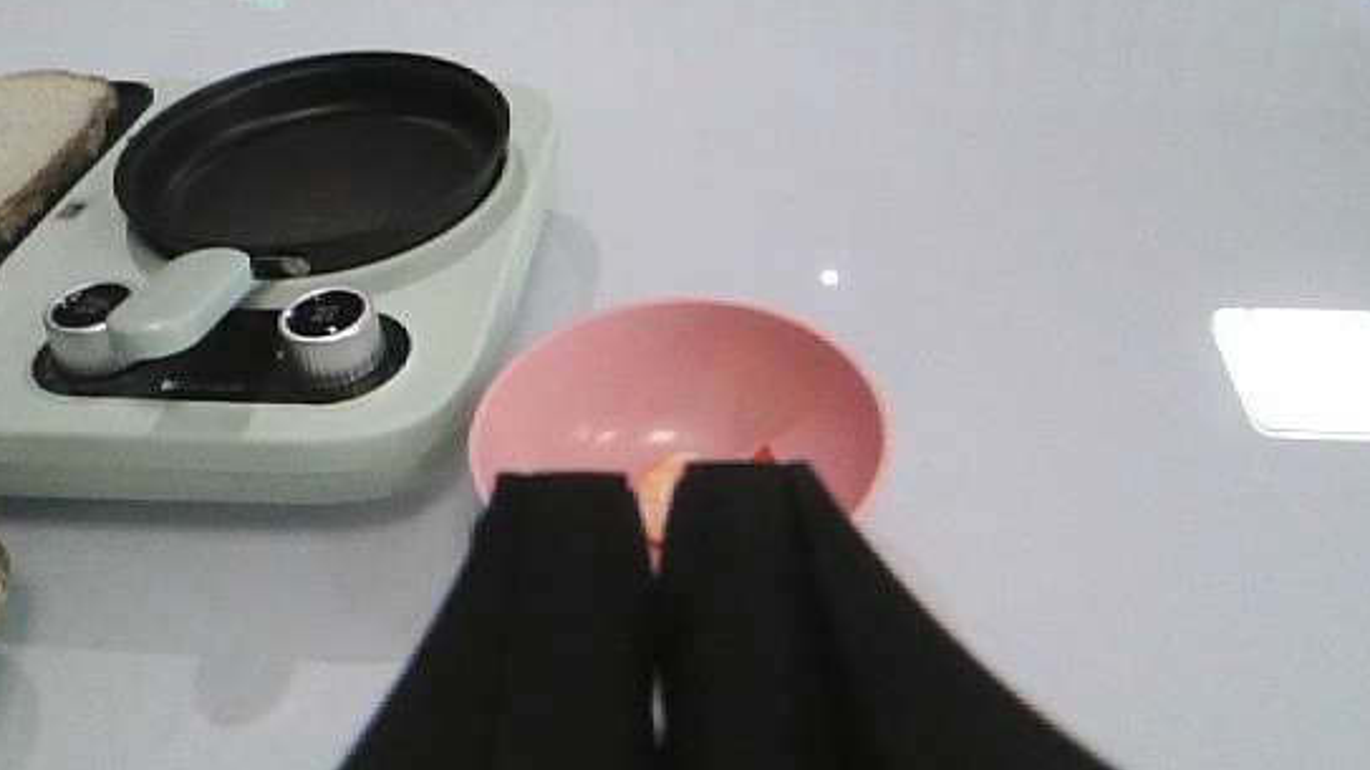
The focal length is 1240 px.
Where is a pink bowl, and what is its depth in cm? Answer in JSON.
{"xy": [642, 382], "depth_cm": 44.0}
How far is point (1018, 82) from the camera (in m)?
0.694
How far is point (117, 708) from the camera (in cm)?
38.9
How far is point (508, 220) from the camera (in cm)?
49.7
